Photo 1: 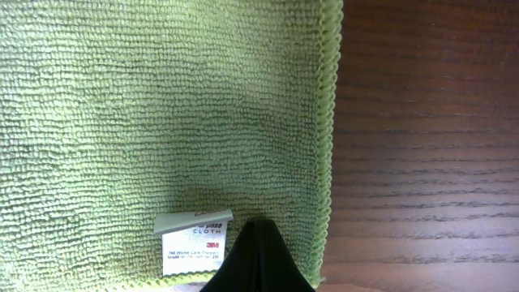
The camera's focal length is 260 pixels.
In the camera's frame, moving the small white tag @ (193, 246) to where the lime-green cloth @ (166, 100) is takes 0.5 centimetres left, 4.8 centimetres up and 1.1 centimetres back.
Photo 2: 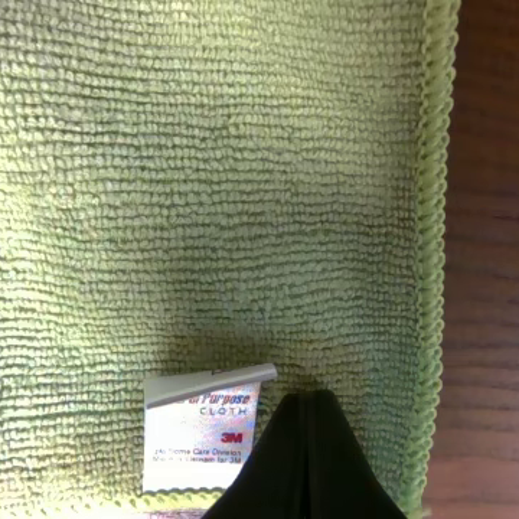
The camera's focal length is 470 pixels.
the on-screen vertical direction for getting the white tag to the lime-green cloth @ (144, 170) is up
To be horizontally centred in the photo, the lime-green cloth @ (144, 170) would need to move right.
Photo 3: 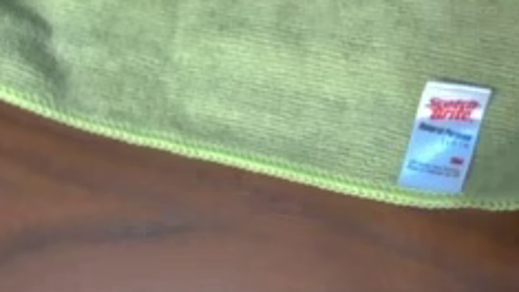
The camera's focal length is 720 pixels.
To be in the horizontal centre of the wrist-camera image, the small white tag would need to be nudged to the left.
